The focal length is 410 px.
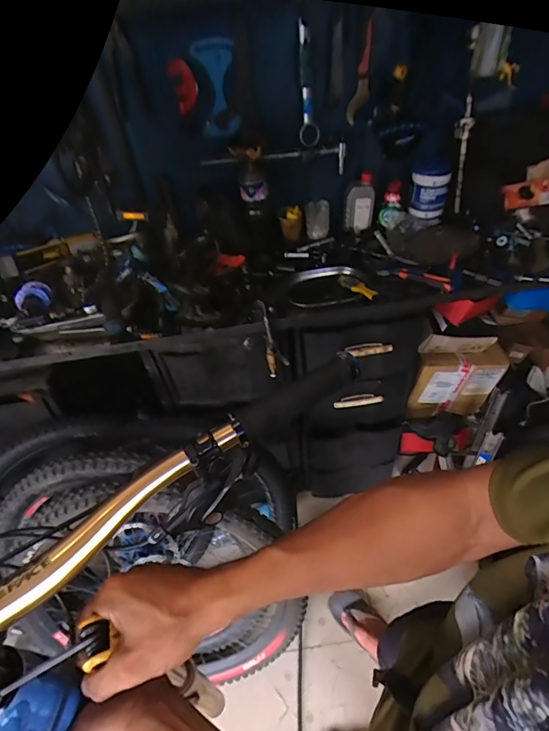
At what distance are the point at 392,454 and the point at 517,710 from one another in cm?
119.1

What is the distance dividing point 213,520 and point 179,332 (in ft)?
2.127

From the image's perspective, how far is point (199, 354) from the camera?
1.005 m

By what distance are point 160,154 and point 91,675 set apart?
3.510 feet

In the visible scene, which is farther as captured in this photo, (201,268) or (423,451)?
(423,451)

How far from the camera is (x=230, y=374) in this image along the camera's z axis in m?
1.055

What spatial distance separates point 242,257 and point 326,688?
1227mm

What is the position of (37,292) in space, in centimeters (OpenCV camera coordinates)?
(-53.3, -16.5, 92.0)

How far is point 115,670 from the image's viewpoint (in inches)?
11.86

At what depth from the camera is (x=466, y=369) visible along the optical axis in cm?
124.5

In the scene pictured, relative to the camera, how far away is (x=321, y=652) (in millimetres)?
1221

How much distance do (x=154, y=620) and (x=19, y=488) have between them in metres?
0.846

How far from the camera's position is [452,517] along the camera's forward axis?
0.330 metres

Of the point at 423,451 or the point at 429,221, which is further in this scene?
the point at 423,451

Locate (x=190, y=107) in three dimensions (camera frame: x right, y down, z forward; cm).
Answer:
(-20.0, -61.3, 97.1)

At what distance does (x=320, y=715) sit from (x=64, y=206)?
1.505 m

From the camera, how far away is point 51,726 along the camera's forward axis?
1.110 feet

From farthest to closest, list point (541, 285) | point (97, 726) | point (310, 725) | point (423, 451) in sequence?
point (423, 451) → point (310, 725) → point (541, 285) → point (97, 726)

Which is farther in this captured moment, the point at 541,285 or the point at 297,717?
the point at 297,717

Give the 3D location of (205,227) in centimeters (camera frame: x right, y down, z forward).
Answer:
(-19.1, -38.2, 112.6)

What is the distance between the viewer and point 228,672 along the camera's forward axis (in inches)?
43.85

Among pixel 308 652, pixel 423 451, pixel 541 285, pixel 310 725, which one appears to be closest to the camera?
pixel 541 285

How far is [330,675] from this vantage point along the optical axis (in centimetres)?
117.4
